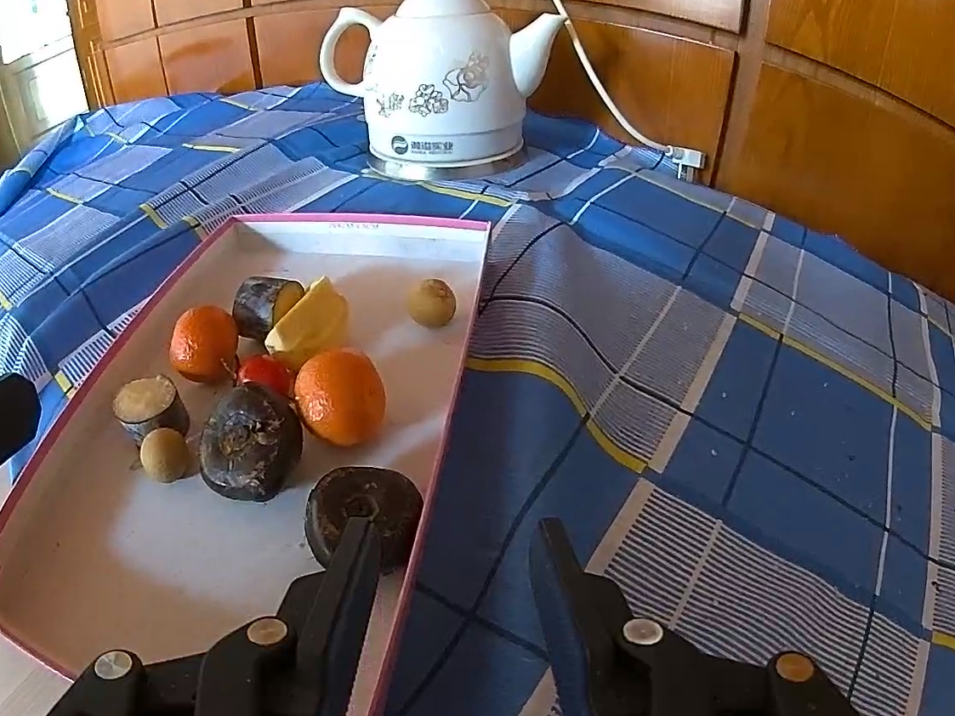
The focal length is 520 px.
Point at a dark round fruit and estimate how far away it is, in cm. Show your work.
Location: (377, 495)
Opposite edges: (306, 512), (418, 523)
Size in pixels = √((418 − 306)² + (523 − 512)²) = 113 px
Actual size ≈ 4.0 cm
Depth = focal length × actual size / size in pixels = 520 × 4.0 / 113 = 18.4 cm
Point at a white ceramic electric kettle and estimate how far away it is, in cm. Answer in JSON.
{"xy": [447, 80], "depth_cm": 37.0}
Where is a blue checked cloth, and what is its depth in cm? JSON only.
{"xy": [759, 429], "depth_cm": 24.3}
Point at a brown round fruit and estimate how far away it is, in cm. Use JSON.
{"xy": [433, 299], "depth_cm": 26.9}
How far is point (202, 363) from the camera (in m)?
0.239
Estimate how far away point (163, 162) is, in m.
0.537
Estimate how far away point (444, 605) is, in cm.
17.9
